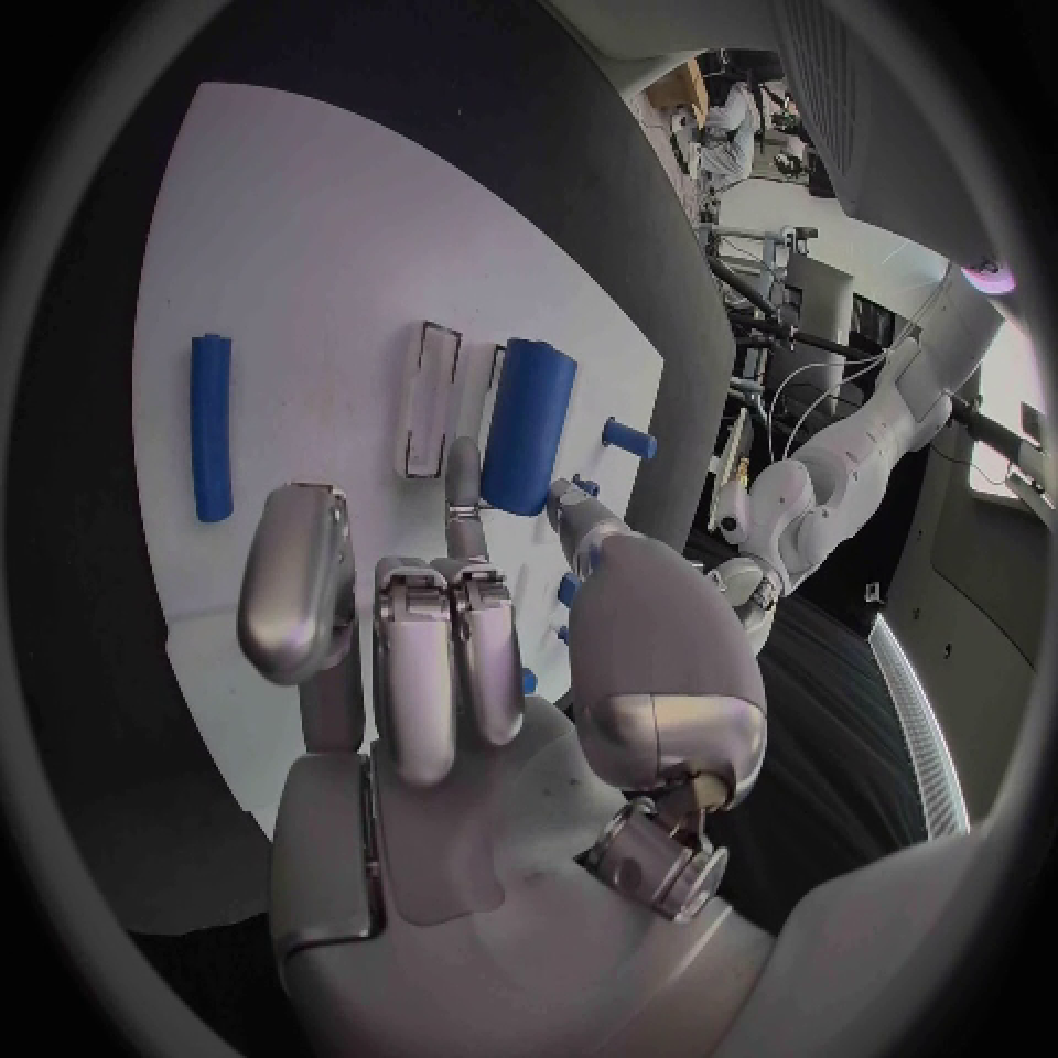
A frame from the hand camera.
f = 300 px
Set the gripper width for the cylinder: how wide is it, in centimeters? 2.9 centimetres.
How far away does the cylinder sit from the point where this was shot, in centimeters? 11.6 centimetres.
